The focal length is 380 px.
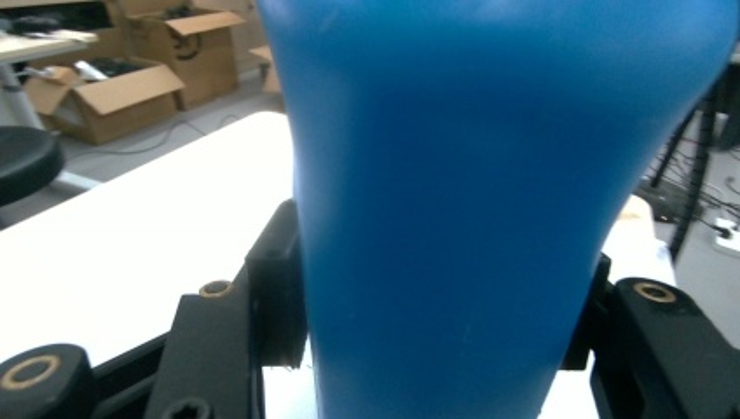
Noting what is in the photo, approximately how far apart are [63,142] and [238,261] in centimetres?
228.1

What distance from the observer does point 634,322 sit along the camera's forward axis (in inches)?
2.47

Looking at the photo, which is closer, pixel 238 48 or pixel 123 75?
pixel 123 75

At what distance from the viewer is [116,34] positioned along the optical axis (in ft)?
7.382

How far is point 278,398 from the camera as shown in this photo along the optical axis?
0.226 metres

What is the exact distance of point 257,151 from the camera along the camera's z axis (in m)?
0.505

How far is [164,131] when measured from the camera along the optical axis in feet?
7.189

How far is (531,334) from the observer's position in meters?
0.063

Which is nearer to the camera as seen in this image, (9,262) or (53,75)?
(9,262)

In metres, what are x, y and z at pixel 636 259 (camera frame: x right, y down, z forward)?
(0.246, 0.046, 0.348)

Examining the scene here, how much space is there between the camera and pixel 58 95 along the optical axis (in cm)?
174.2

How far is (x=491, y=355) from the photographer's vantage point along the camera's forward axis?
0.063 metres

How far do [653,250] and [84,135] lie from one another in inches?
95.97

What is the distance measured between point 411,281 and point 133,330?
0.920 ft

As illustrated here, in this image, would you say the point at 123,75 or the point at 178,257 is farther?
the point at 123,75

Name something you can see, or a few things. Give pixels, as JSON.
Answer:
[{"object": "bottle", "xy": [463, 175]}]

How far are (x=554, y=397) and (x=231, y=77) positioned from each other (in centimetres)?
297.8

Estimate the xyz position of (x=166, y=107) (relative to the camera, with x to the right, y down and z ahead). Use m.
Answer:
(-1.252, -0.630, 2.316)
